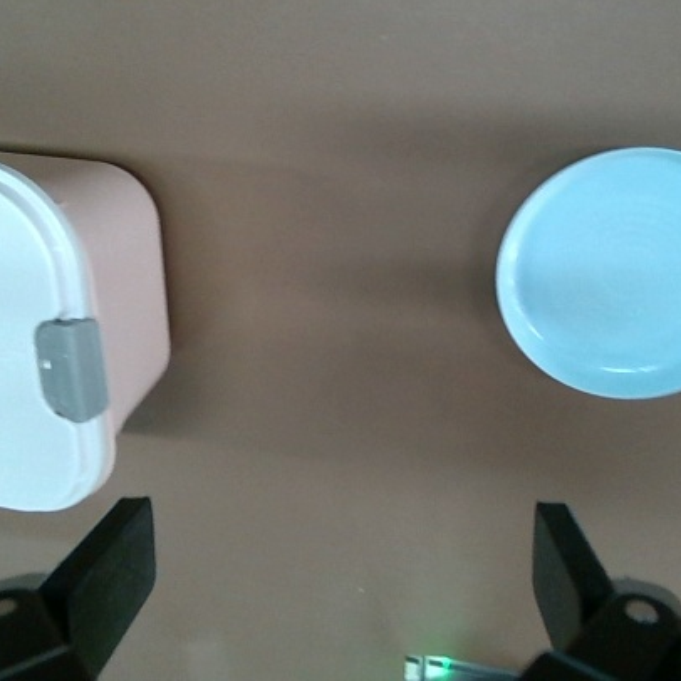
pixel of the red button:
No red button in view
